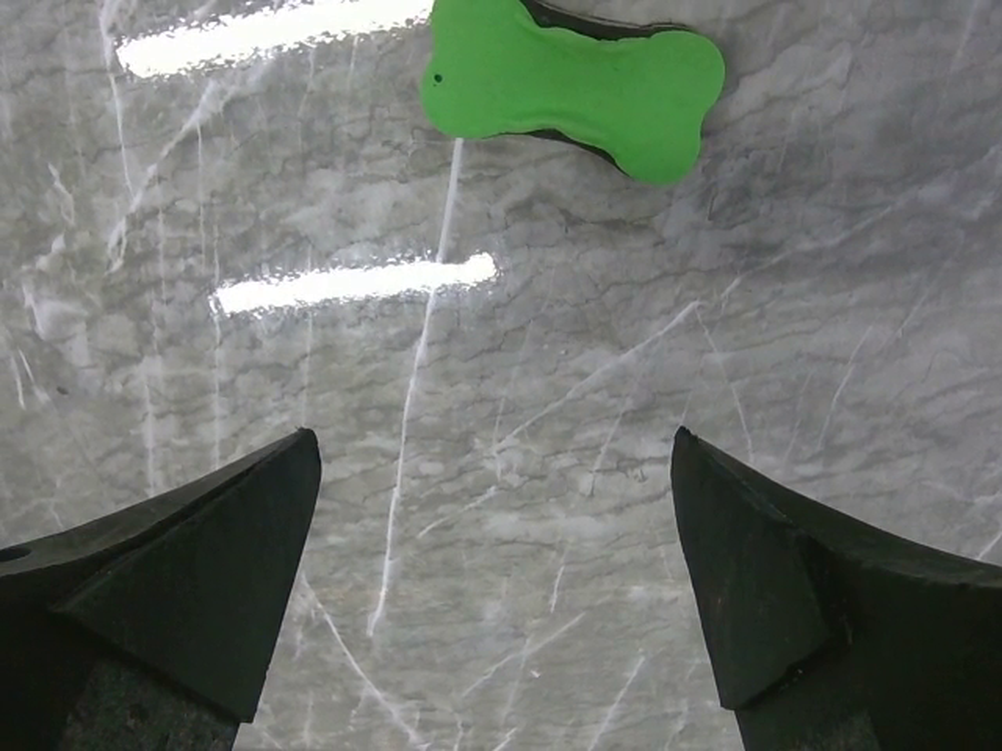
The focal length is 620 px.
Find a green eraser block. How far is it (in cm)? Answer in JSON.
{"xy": [623, 93], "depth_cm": 15.2}
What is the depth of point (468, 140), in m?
0.181
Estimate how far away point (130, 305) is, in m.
0.221
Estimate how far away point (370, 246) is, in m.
0.200
